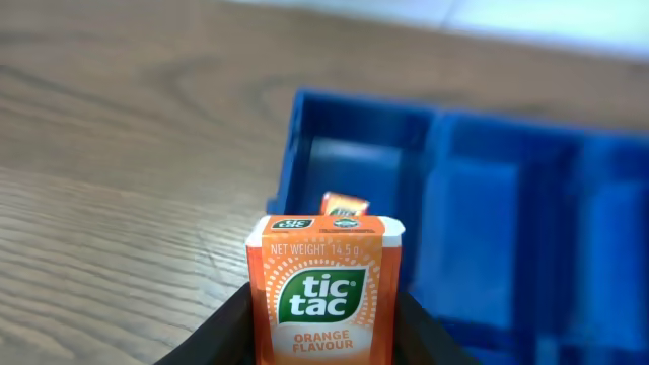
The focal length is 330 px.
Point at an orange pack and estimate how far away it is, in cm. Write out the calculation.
Location: (322, 258)
Edge pixels: (251, 290), (395, 290)
Size in pixels = 395 - 251 = 144 px
Actual size: about 3.5 cm
Depth = focal length * actual size / size in pixels = 330 * 3.5 / 144 = 8.0 cm
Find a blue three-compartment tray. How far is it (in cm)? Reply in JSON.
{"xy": [514, 196], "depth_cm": 29.2}
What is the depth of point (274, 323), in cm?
8.2
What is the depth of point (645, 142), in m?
0.227
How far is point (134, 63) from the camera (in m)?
0.330
